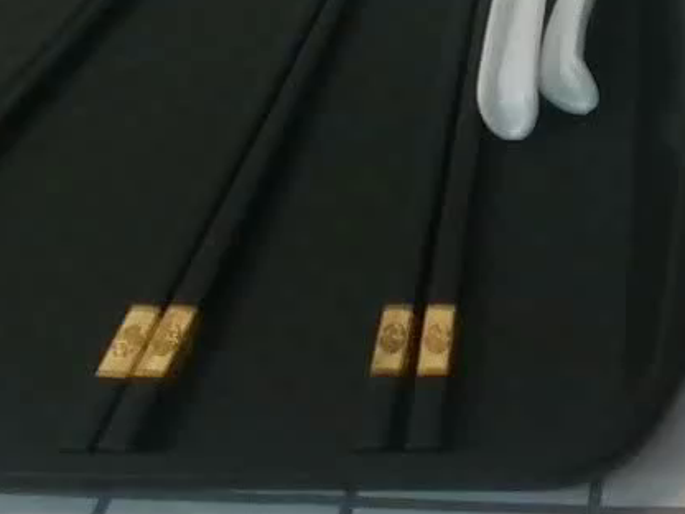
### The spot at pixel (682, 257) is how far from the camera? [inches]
About 11.2 in

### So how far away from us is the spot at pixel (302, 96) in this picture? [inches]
About 14.6 in

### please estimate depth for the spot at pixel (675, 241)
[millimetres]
About 289 mm

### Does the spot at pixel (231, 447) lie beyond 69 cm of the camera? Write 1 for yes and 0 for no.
0

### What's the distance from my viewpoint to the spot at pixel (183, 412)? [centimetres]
About 30.2 cm

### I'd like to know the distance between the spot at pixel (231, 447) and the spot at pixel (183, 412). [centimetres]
About 1.4 cm

